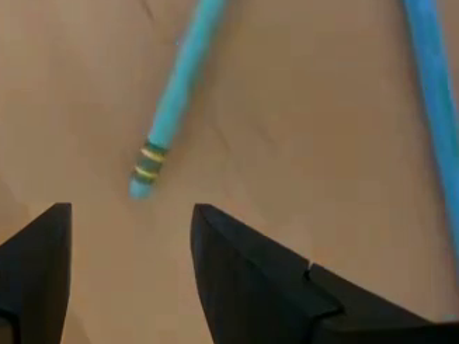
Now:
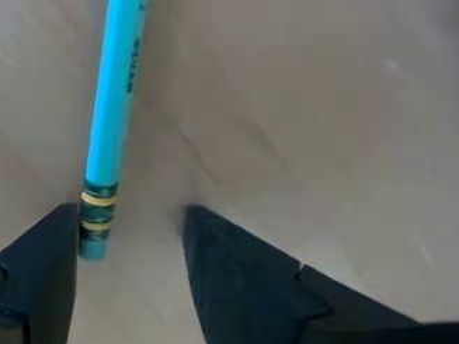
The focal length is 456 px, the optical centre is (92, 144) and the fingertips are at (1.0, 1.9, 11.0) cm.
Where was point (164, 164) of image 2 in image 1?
[201, 149]
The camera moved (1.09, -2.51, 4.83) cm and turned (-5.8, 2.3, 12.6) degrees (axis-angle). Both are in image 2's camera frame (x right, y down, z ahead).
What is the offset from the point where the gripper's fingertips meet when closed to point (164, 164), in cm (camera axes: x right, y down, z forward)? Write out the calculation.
In image 1: (201, 149)
Lens distortion: small
Corrected for the turn = (201, 149) rotated by (5.8, -2.3, -12.6) degrees = (176, 81)
Shift in y = 81 - 164 = -83 px
Pixels from centre = 81 - 144 = -63 px
Depth = (focal length * move down - pixels from centre * move ahead) / shift = (456 * (-2.51) - (-63) * 4.83) / (-83) = (-1144.56 - (-304.29)) / (-83) = -840.27 / (-83) = 10.1 cm
Right of the camera = (x - centre x) * depth / focal length = (164 - 92) * 10.1 / 456 = 1.6 cm
Down from the camera = (y - centre y) * depth / focal length = (164 - 144) * 10.1 / 456 = 0.4 cm
From the fingertips = (right, down, depth) - fingertips = (1.6, 0.4, 10.1) - (1.0, 1.9, 11.0) = (0.6, -1.5, -0.9) cm
Between the fingers? maybe
